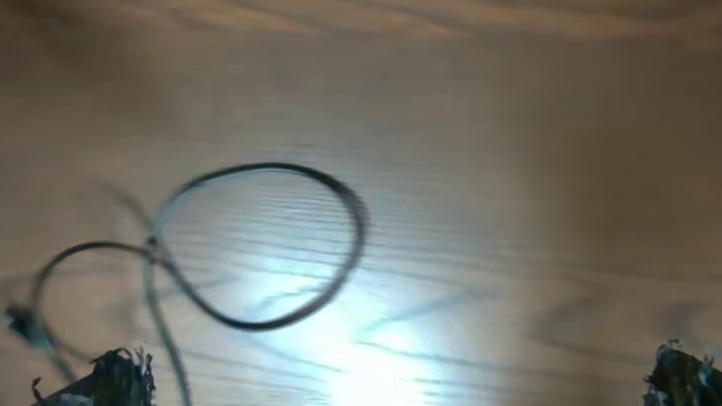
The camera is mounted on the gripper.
| point (389, 318) range from camera | 38.4 cm |
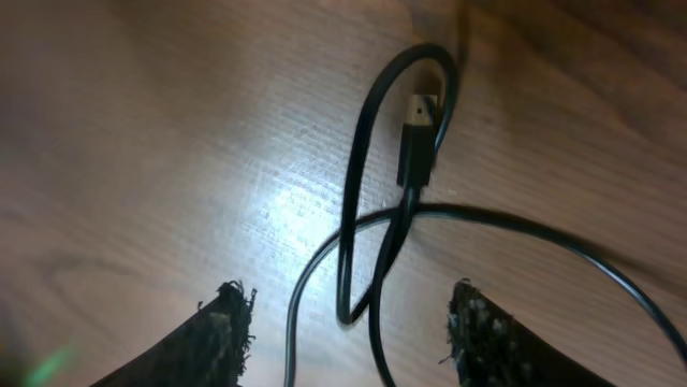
| point (625, 38) range from camera | 13.3 cm |
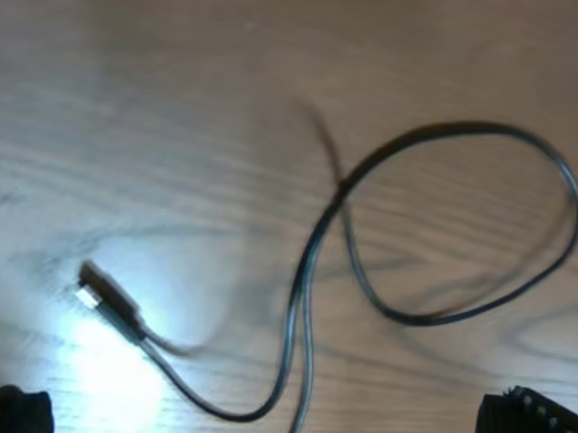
| point (243, 33) range from camera | 23.2 cm |
